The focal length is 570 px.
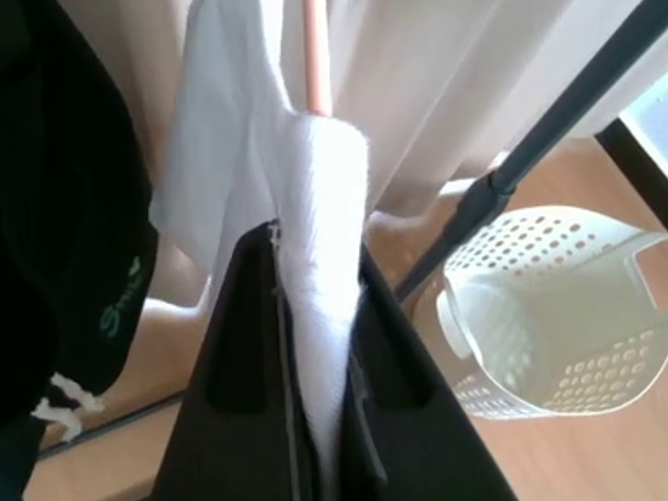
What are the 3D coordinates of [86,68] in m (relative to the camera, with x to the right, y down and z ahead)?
(-0.147, -0.108, 0.320)

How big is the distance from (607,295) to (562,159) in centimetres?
54.3

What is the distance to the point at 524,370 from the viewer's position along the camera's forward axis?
1249 millimetres

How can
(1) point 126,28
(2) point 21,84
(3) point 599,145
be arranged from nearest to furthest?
(2) point 21,84, (1) point 126,28, (3) point 599,145

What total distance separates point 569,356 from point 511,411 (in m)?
0.25

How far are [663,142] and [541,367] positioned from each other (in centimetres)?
66.5

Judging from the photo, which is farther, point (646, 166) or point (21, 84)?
point (646, 166)

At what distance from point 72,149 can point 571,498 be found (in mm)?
1201

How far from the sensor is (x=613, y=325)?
1134 millimetres

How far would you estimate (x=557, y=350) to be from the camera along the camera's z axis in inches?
48.94

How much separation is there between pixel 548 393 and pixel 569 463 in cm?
16.1

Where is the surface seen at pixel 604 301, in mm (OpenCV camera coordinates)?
(509, 98, 1159)

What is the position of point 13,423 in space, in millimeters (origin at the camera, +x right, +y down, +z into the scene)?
(-144, 78, 234)

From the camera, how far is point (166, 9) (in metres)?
0.44

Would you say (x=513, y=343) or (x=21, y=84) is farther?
(x=513, y=343)

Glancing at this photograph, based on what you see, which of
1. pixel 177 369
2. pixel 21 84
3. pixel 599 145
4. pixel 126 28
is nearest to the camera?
pixel 21 84

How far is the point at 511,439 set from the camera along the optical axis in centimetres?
121.8

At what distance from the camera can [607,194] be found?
1546 mm

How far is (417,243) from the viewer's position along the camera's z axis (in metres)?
1.24

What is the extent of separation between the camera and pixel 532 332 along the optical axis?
1287 mm

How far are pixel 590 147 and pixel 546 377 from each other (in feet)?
2.32

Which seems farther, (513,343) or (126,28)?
(513,343)

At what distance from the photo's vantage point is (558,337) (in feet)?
4.10
